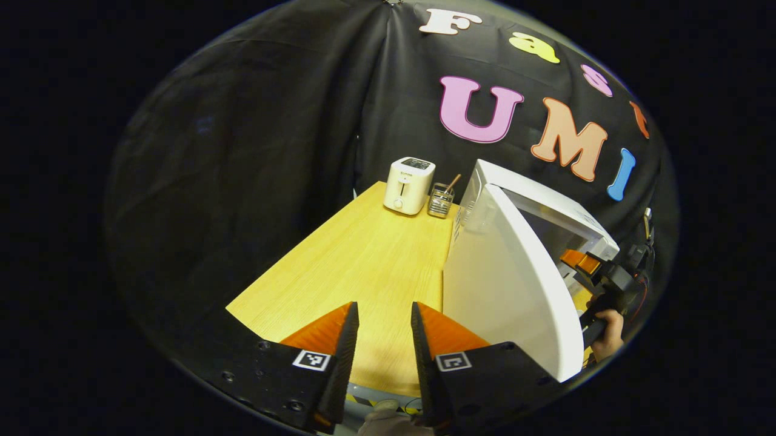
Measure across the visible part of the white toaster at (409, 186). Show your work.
Actual size ≈ 12.5 cm
Edge pixels: (387, 180), (428, 191)
Apparent size = √((428 − 387)² + (191 − 180)²) = 42 px
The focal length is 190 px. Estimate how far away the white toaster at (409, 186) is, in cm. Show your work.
Distance = focal length × actual size ÷ apparent size = 190 × 12.5 ÷ 42 = 56.5 cm
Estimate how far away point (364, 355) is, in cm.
22.1
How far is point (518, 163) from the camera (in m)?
0.576
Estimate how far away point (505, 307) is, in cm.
14.3
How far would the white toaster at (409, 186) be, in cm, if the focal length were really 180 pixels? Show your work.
Distance = focal length × actual size ÷ apparent size = 180 × 12.5 ÷ 42 = 53.6 cm
